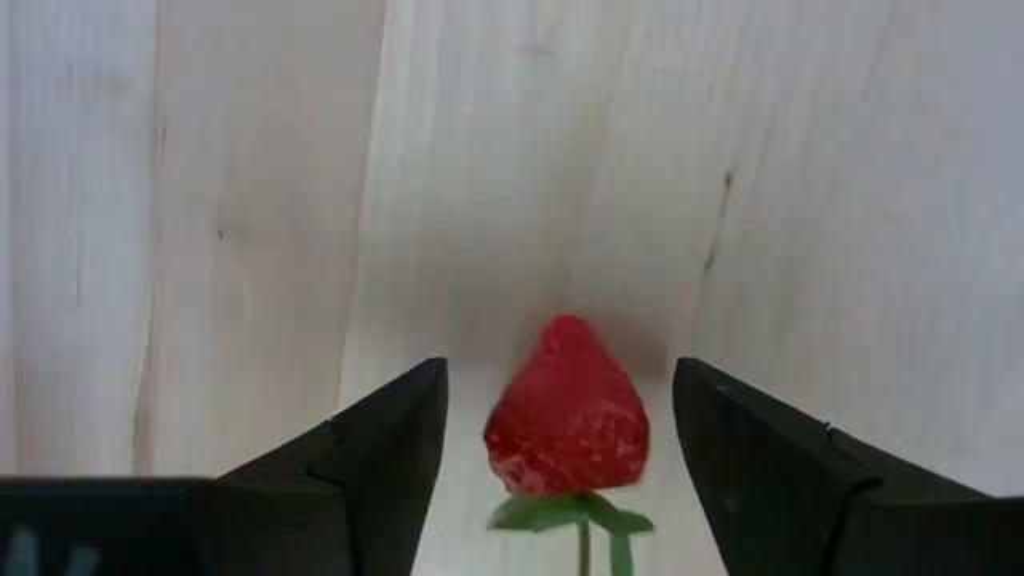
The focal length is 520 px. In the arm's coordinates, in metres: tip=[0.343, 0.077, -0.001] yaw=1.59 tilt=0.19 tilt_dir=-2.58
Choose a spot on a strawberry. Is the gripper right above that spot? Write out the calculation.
Strawberry: pixel (570, 412)
Spot straight below the gripper: (564, 383)
Gap right in the picture ≈ 0.001 m
Gap up in the picture ≈ 0.001 m
Picture right, in the arm's axes = (cos(yaw), sin(yaw)) = (cos(1.59), sin(1.59)) = (-0.019, 1.000)
Picture up, in the arm's axes = (-sin(yaw), cos(yaw)) = (-1.000, -0.019)
Move = gap right × picture right + gap up × picture up = 0.001 × (-0.019, 1.000) + 0.001 × (-1.000, -0.019) = (-0.001, 0.001) m
New position = tip + move = (0.343, 0.077) + (-0.001, 0.001) = (0.342, 0.078) m
Distance to move = √((-0.001)² + 0.001²) = 0.001 m
Lined up (within 0.02 m)? 0.001 < 0.02, so yes
